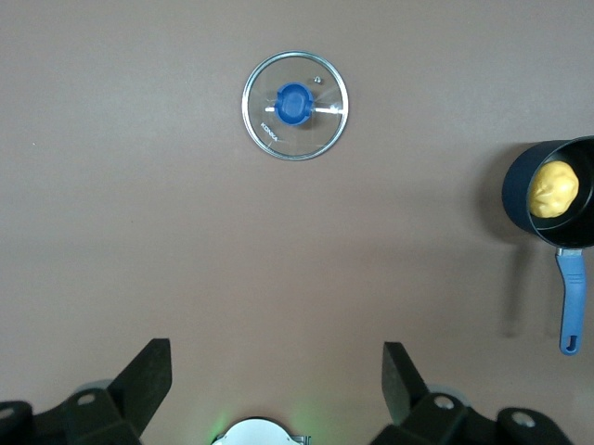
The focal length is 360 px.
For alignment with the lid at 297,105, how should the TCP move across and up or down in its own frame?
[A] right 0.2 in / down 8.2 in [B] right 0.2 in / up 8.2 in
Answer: B
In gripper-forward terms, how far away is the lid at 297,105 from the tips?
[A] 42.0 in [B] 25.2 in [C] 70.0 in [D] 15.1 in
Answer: D
